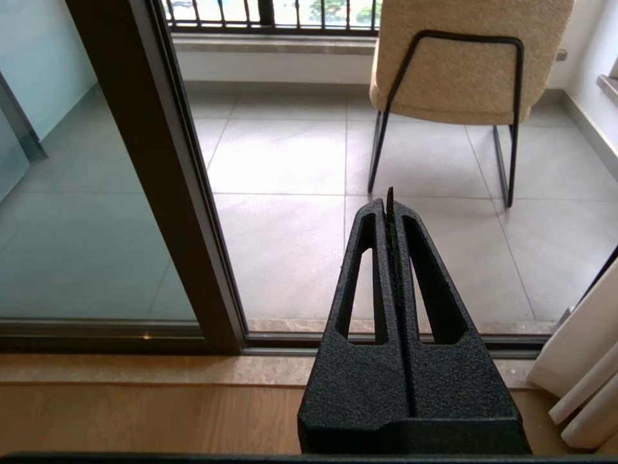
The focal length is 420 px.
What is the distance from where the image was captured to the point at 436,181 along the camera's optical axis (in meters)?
1.796

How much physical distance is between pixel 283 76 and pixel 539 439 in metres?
2.047

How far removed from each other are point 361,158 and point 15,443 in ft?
5.108

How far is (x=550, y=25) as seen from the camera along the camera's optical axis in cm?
114.3

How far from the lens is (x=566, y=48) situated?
2012 mm

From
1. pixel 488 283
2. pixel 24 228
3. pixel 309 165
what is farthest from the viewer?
pixel 309 165

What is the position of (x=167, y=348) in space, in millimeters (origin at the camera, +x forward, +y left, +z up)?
(1175, 383, -320)

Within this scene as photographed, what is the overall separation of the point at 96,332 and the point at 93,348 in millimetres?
67

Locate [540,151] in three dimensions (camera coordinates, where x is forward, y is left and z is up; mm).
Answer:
(1935, -1125, 393)

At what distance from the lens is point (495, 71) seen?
1.288 m

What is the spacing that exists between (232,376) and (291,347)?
18.8cm

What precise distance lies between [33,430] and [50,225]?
589mm

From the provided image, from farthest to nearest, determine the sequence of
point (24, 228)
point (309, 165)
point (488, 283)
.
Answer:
point (309, 165) > point (488, 283) > point (24, 228)

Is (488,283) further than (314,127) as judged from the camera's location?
No

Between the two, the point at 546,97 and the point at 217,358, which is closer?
the point at 217,358

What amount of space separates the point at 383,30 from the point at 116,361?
1237mm

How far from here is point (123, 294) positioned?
3.472ft

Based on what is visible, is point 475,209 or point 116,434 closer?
point 116,434

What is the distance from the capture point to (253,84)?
7.758 ft

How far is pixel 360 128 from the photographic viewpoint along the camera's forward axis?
2158 millimetres

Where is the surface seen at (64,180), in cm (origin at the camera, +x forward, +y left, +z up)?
(80.2, 44.0, 9.3)

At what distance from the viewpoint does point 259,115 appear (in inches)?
89.41

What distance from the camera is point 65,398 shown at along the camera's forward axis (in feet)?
3.792
